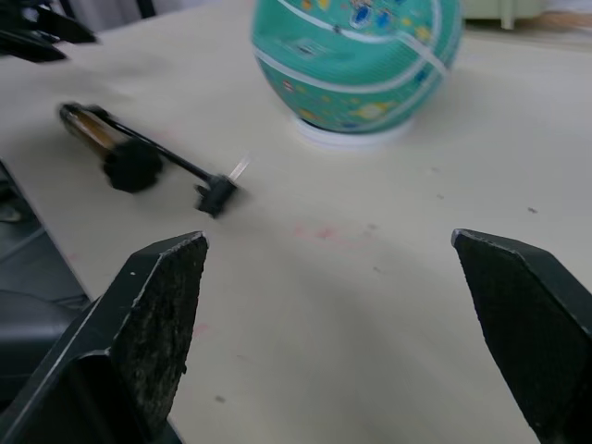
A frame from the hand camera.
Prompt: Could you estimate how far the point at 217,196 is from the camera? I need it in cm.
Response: 25.9 cm.

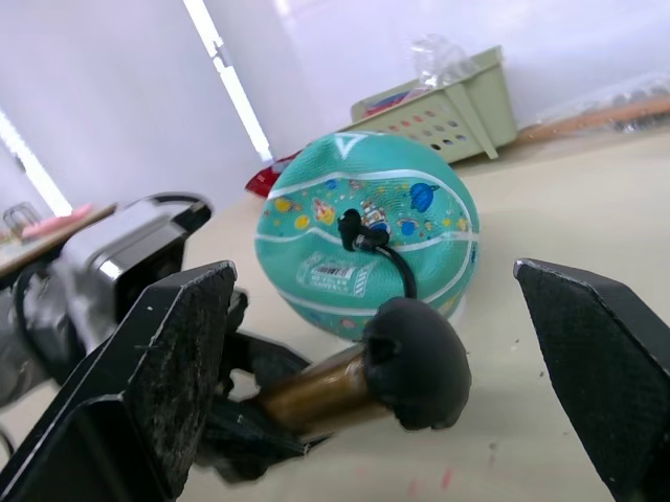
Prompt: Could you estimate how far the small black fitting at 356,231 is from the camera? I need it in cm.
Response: 29.0 cm.

